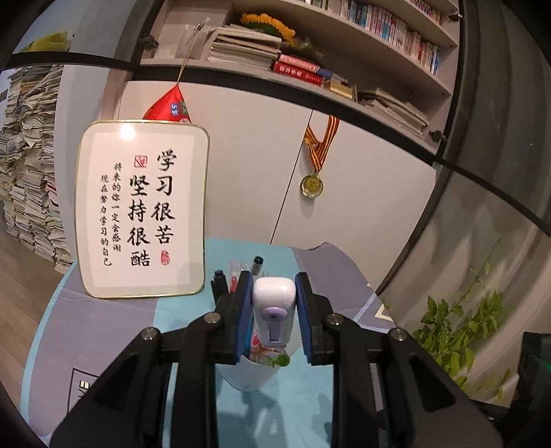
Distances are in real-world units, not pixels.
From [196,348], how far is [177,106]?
1.564 ft

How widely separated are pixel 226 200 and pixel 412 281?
2.684ft

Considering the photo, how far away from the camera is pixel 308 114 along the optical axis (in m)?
0.482

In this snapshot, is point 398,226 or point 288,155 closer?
point 288,155

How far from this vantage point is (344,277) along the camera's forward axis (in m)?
0.430

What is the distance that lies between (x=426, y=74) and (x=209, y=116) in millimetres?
729

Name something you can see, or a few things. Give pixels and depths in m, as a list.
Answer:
- frosted white pen cup (253, 374): 0.155 m
- framed calligraphy sign (143, 211): 0.235 m
- medal (311, 184): 0.560 m

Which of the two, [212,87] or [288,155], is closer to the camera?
[212,87]

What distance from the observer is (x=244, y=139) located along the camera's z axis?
49.5cm

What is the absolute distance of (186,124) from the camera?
25.1 centimetres

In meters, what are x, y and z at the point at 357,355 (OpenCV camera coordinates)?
(0.026, 0.042, 0.055)

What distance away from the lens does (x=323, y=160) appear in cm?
53.8

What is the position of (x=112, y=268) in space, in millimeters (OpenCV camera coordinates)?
(-221, 59, 216)

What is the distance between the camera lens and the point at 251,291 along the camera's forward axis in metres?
0.108

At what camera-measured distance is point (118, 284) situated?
0.222 metres

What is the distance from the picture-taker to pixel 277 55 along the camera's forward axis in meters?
0.428

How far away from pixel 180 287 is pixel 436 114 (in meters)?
0.963

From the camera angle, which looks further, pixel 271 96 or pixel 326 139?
pixel 326 139
